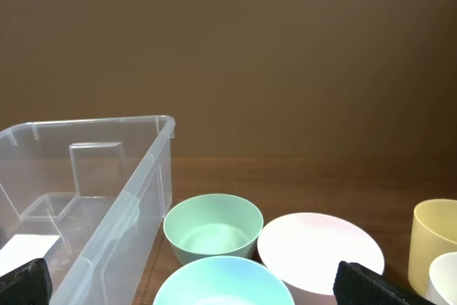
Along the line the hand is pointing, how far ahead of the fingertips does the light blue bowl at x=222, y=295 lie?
About 0.150 metres.
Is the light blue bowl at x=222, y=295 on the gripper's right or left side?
Right.
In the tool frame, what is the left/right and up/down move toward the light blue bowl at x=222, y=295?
Right: 0.022 metres / down: 0.177 metres.
